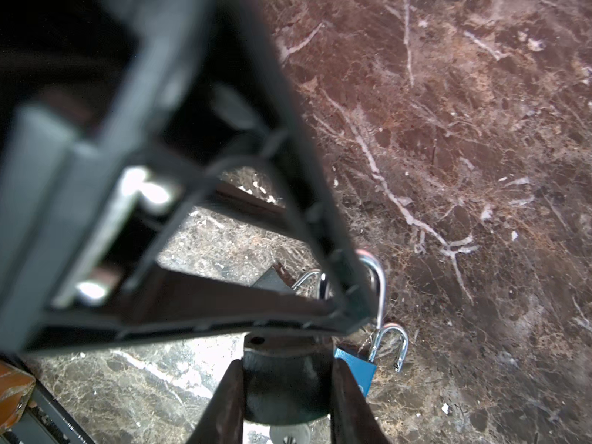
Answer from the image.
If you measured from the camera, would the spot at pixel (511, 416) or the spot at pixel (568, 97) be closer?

spot at pixel (511, 416)

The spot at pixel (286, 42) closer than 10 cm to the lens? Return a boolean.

false

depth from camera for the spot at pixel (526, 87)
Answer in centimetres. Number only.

25.4

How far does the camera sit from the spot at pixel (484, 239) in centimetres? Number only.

23.6

